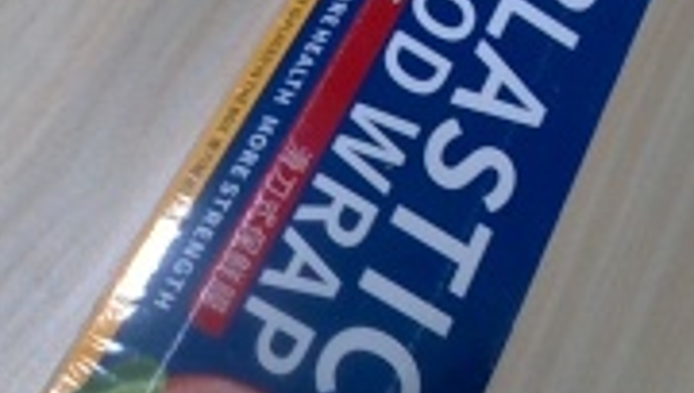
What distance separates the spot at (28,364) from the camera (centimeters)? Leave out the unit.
14.6
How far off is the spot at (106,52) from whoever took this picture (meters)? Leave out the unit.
0.173
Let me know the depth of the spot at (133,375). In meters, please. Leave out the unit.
0.096
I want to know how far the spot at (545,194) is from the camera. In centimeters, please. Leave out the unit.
12.2
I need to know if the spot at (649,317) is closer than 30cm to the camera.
yes
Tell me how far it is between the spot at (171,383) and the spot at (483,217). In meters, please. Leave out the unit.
0.048
